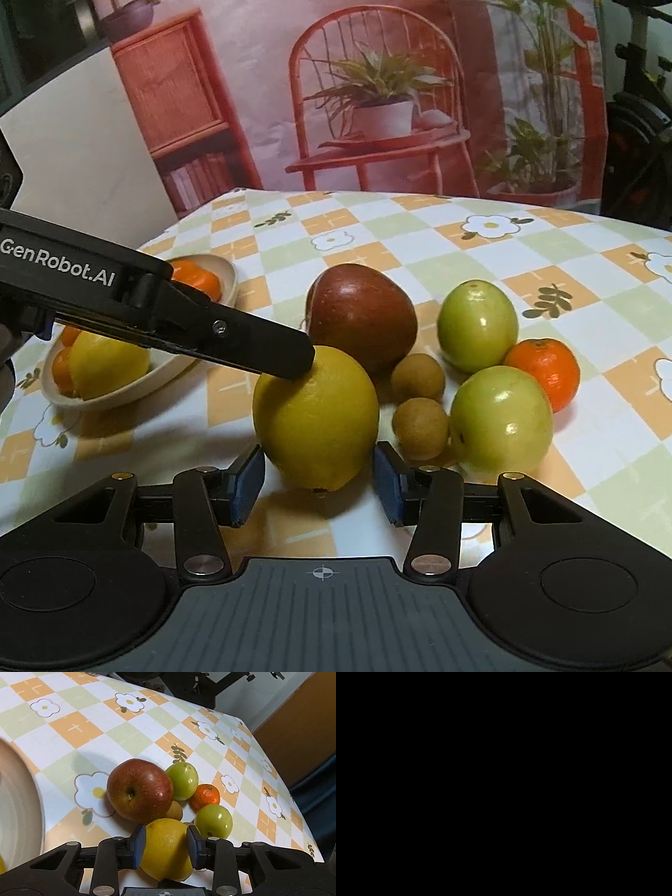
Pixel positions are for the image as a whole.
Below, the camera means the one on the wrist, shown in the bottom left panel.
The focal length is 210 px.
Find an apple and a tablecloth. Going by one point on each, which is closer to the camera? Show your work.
Apple: at (140, 791), depth ≈ 17.9 cm
Tablecloth: at (80, 725), depth ≈ 25.4 cm
Comparison: 17.9 < 25.4
Answer: apple
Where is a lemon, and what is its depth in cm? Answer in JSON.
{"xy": [167, 848], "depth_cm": 15.3}
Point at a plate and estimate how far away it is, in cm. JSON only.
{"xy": [16, 804], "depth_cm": 15.0}
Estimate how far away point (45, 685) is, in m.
0.263
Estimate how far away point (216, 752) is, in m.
0.397
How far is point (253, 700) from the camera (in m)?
1.274
